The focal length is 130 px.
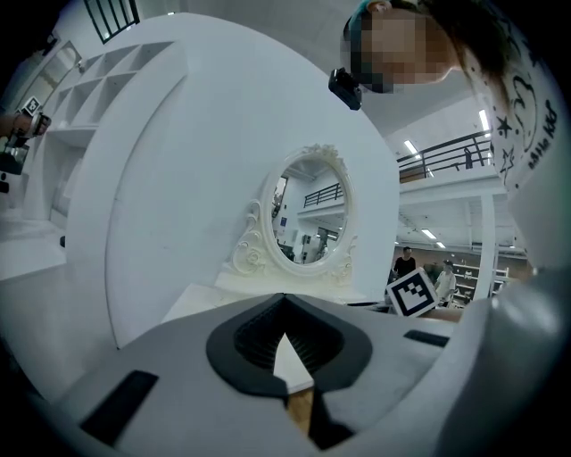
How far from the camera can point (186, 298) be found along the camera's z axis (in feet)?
1.270

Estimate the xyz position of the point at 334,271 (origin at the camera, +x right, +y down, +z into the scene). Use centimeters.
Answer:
(26.5, 23.3, 68.9)

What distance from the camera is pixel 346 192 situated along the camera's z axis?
28.90 inches

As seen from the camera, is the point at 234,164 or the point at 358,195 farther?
the point at 358,195

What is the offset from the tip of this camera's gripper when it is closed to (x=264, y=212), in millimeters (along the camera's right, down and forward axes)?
(-94, -120, 444)

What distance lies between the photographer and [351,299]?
578mm

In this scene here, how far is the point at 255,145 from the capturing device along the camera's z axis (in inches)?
22.73

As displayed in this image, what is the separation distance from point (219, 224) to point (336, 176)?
2.207 ft

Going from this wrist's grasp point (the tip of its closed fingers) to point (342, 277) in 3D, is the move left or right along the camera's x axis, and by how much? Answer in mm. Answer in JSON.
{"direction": "right", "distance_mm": 313}

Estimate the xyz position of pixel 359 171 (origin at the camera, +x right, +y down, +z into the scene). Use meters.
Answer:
(0.492, -0.381, 0.795)

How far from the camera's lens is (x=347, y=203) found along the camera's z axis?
74.1 cm

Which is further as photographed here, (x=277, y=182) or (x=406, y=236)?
(x=406, y=236)

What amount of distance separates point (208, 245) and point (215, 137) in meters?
0.495

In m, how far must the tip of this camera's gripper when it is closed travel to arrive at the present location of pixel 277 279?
0.503

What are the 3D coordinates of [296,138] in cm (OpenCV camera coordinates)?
(6.2, -48.4, 64.5)

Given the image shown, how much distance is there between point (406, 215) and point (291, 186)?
4.287m

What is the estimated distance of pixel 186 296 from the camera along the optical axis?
39.6 centimetres

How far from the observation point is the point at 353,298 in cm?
58.2

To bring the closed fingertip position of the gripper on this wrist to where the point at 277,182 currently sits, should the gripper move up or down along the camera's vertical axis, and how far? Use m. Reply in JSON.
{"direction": "up", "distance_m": 0.264}

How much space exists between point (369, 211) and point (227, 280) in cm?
92.1

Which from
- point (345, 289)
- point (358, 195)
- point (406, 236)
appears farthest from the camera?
point (406, 236)

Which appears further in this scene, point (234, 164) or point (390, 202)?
point (390, 202)

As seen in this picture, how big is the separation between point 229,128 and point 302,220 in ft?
1.897

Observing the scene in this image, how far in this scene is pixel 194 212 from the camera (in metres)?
0.502

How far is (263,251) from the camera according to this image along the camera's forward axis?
56.0 cm

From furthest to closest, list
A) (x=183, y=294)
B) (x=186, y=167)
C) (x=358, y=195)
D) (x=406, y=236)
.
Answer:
(x=406, y=236) → (x=358, y=195) → (x=186, y=167) → (x=183, y=294)

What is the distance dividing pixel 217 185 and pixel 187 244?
0.281 meters
